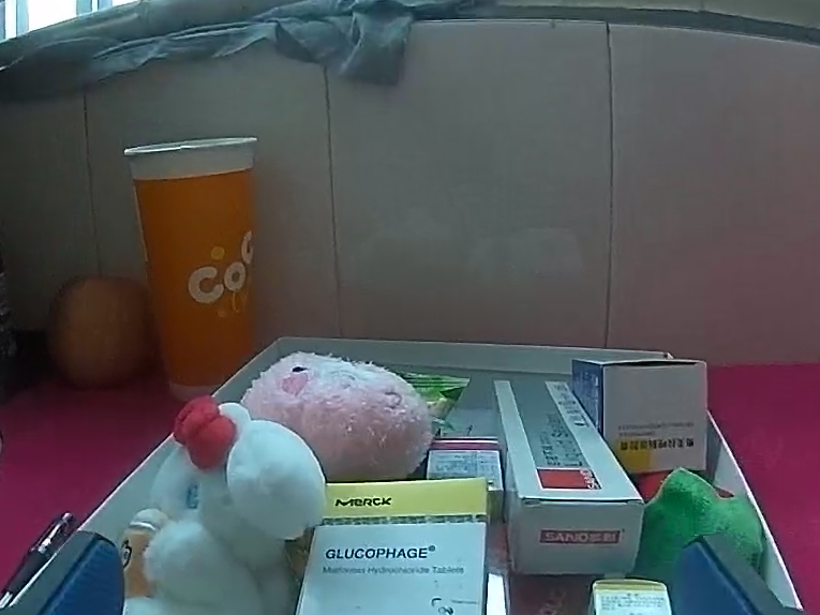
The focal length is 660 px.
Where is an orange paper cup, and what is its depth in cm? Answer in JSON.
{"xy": [199, 261], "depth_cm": 38.7}
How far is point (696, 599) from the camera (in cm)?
9.7
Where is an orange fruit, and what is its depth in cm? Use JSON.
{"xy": [100, 329], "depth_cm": 42.1}
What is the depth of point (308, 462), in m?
0.194
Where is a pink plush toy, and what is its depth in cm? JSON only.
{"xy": [339, 411], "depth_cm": 23.0}
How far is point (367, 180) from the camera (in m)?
0.449
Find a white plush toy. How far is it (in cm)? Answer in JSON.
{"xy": [226, 540], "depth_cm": 19.4}
